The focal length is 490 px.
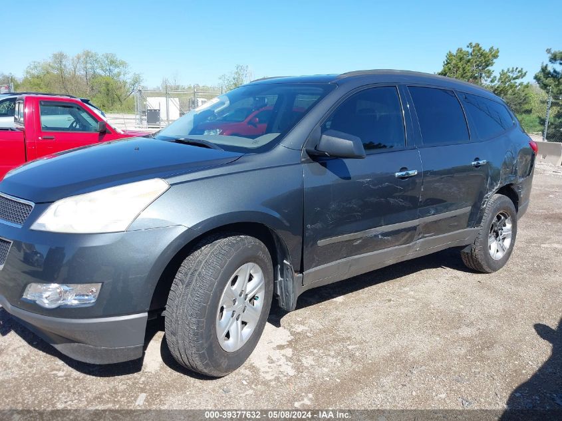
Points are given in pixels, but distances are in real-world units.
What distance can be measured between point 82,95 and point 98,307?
47.1 m

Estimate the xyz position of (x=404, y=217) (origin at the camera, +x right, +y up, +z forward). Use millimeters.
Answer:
(967, -57, 3801)

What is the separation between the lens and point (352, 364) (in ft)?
10.3

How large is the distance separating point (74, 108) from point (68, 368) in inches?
219

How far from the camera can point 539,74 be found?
25734 mm

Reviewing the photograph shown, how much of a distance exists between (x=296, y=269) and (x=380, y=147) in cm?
118

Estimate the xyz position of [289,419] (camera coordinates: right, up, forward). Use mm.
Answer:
(46, -1100, 2562)

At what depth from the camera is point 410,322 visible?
381 cm

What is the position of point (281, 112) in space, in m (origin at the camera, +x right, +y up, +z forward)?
(0.00, 0.71, 3.53)

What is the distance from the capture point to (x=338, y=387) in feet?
9.42

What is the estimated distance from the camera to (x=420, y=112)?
405 cm

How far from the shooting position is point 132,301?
8.03 feet

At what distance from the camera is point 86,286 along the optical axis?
2.38m

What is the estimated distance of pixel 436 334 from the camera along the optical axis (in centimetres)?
362

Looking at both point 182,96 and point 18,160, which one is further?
point 182,96

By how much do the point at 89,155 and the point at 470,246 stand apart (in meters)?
3.56

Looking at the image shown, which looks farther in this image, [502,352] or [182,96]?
[182,96]

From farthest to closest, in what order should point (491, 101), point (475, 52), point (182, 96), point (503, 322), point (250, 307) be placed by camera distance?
1. point (475, 52)
2. point (182, 96)
3. point (491, 101)
4. point (503, 322)
5. point (250, 307)

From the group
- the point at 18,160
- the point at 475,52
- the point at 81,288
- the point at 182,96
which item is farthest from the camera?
the point at 475,52

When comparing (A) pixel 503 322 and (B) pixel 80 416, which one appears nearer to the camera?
(B) pixel 80 416

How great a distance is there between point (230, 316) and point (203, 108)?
80.9 inches

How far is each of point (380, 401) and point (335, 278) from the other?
96cm

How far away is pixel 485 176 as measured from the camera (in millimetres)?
4539
